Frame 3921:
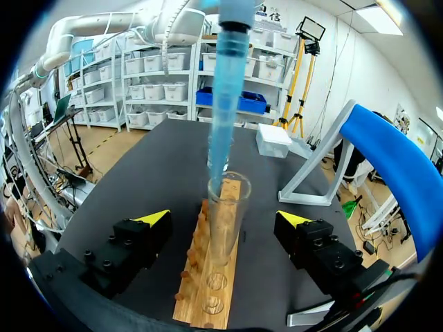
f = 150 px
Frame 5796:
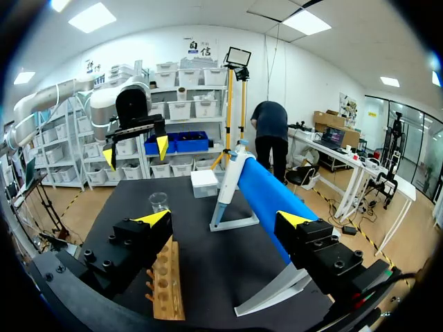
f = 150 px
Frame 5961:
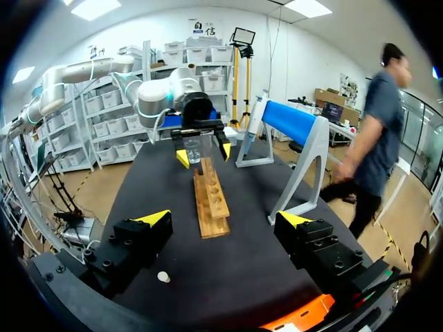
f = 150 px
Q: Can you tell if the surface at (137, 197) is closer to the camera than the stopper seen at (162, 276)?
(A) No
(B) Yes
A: A
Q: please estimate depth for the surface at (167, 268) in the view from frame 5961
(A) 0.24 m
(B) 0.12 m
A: A
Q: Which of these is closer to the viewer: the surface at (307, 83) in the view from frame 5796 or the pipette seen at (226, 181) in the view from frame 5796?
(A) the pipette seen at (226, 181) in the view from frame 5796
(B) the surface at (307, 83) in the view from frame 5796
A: A
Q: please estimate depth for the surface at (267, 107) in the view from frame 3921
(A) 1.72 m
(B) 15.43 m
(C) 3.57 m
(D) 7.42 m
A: A
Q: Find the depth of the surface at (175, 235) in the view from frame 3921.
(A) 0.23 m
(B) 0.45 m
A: A
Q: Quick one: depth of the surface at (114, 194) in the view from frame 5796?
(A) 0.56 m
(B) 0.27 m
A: A
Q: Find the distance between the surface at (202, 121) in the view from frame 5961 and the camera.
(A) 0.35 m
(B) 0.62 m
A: A
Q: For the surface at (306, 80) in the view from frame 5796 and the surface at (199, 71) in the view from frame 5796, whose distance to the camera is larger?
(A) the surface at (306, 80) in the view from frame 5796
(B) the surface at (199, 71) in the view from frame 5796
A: A
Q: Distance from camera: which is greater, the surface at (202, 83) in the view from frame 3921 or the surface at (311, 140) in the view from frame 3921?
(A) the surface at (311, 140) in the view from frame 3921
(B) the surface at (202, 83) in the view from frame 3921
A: A
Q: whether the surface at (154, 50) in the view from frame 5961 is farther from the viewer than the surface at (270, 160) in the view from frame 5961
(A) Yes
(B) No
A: A
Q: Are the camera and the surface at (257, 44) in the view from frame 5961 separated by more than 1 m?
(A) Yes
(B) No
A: A
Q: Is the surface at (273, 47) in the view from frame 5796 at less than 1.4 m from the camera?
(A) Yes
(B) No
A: B
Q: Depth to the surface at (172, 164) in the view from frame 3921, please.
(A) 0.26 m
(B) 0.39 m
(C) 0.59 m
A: B
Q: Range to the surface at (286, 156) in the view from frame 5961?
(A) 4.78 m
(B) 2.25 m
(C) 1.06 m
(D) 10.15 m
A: B
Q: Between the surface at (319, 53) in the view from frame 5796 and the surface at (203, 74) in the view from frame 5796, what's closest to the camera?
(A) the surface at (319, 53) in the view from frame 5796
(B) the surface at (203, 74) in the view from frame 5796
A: B
